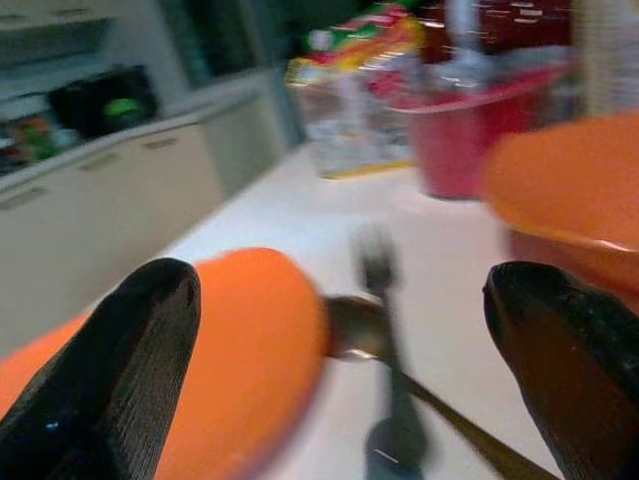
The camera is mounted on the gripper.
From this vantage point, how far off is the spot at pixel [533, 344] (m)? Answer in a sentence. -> The spot at pixel [533, 344] appears at a camera distance of 0.082 meters.
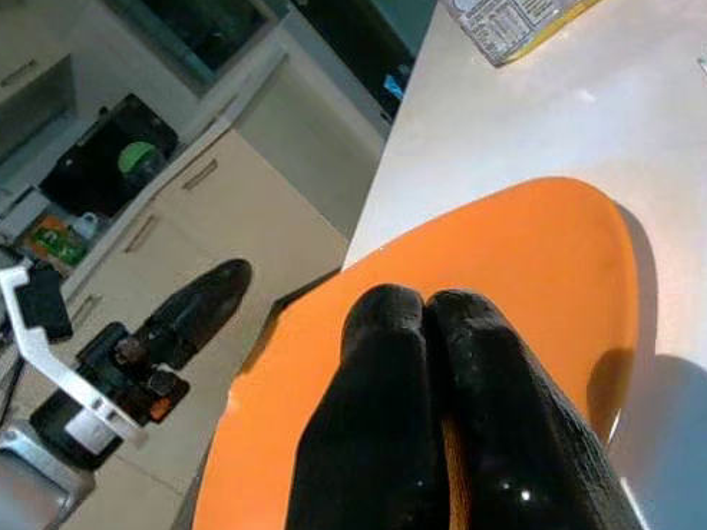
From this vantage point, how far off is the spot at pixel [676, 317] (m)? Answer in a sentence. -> The spot at pixel [676, 317] appears at a camera distance of 0.172 meters.
